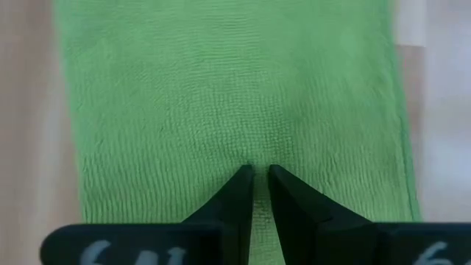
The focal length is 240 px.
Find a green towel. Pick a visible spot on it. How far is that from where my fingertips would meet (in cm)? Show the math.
Where the fingertips would meet: pixel (259, 176), depth ≈ 11.0 cm
Green towel: pixel (219, 85), depth ≈ 11.4 cm
Ahead = object depth − fingertip depth = 11.4 − 11.0 = 0.4 cm
Right of the fingertips ≈ -1.9 cm
Down from the fingertips ≈ -4.3 cm
Straight-line distance = √(ahead² + right² + down²) = √(0.4² + (-1.9)² + (-4.3)²) = 4.7 cm
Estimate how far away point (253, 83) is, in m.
0.115
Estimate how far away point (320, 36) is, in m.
0.119
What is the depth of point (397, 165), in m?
0.115
